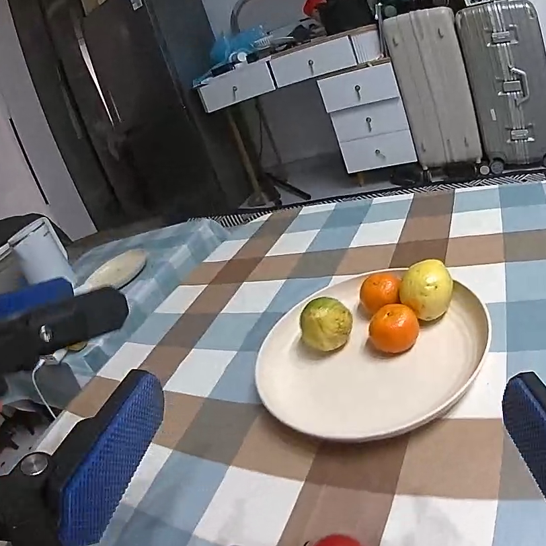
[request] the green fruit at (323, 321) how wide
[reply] Approximately 4.4 centimetres.
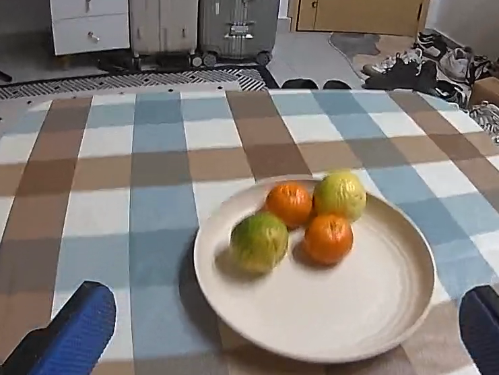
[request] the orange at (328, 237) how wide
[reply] Approximately 4.1 centimetres.
